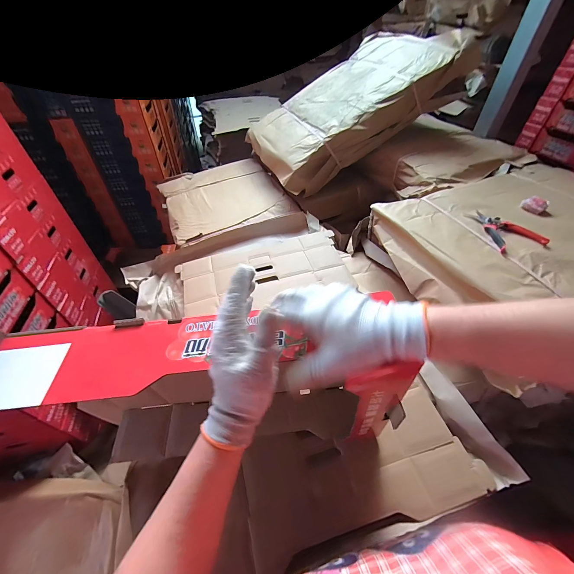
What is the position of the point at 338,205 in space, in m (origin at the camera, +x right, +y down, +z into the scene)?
(0.210, -0.332, 1.112)

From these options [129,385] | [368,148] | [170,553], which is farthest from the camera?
[368,148]

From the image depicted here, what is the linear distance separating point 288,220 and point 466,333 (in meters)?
0.795

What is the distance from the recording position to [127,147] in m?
1.308

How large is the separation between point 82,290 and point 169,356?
1.008 m

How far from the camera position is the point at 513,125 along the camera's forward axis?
125.4 centimetres

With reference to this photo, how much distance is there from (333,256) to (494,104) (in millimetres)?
936

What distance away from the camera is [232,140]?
1469 mm

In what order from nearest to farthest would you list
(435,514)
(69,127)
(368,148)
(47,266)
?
(435,514) → (47,266) → (368,148) → (69,127)

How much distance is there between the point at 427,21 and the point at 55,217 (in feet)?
6.889

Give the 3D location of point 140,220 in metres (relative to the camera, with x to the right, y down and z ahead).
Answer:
(-0.824, -0.375, 1.523)

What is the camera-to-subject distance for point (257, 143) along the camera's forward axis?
1.209 meters

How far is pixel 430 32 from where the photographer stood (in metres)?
1.506

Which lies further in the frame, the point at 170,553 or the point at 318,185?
the point at 318,185

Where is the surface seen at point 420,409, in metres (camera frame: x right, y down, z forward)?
(0.265, 0.242, 0.537)

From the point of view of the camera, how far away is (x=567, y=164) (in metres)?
1.079

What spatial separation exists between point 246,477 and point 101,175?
1535 millimetres

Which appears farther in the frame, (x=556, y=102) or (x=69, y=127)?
(x=69, y=127)

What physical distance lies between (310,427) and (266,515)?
0.150m

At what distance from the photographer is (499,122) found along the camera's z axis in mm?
1078

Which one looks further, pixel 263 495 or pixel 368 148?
pixel 368 148

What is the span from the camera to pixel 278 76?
2.235m

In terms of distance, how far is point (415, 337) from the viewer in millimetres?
232
